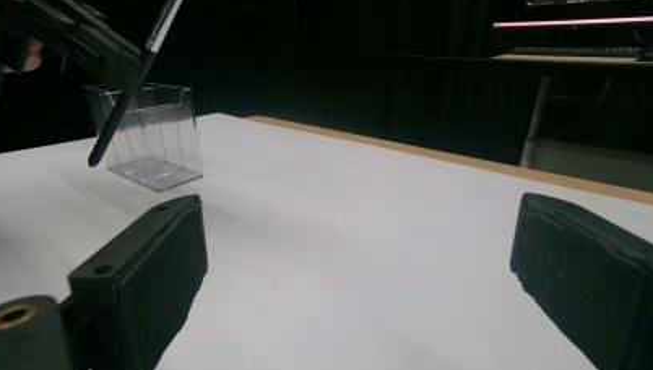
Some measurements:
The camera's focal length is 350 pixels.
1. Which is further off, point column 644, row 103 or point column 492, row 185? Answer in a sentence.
Point column 644, row 103, it's more distant.
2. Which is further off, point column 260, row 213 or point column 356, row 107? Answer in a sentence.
Point column 356, row 107, it's more distant.
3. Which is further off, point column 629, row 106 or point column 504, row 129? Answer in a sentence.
Point column 504, row 129, it's more distant.
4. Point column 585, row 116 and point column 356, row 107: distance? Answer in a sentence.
My estimate is 1.1 metres.
